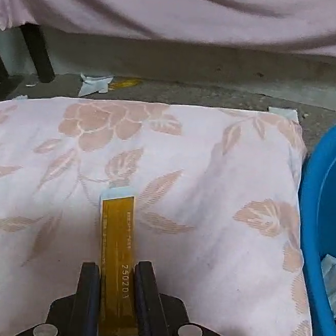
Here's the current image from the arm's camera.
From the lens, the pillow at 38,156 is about 0.17 metres away.
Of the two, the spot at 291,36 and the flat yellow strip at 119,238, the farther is the spot at 291,36.
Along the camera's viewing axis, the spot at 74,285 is 0.12 metres out.
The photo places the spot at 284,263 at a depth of 0.12 metres.
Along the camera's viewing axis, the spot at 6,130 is 0.19 metres out.
